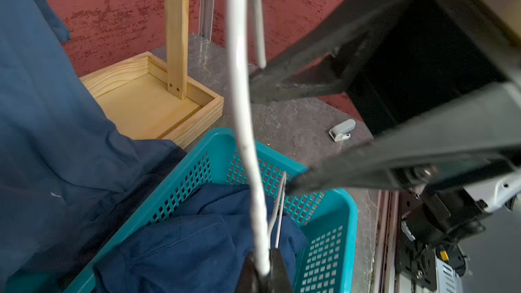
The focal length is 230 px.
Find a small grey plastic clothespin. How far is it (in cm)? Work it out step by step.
Position in the image: (339, 132)
Edges: (331, 138), (355, 124)
Apparent size = √((355 - 331)² + (138 - 124)²) = 28 px
True size ≈ 7.1 cm
Distance = focal length × true size / apparent size = 230 × 7.1 / 28 = 58.3 cm
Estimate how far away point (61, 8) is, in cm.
43.5
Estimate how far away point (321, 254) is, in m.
0.348
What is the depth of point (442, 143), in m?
0.076
